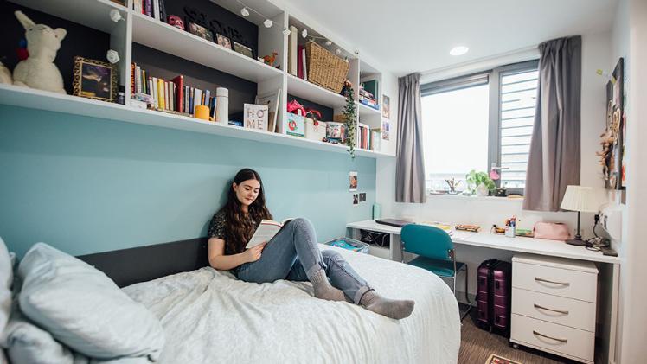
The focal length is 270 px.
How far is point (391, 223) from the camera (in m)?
2.86
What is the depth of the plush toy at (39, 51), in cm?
107.6
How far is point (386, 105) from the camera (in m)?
2.99
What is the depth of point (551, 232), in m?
2.25
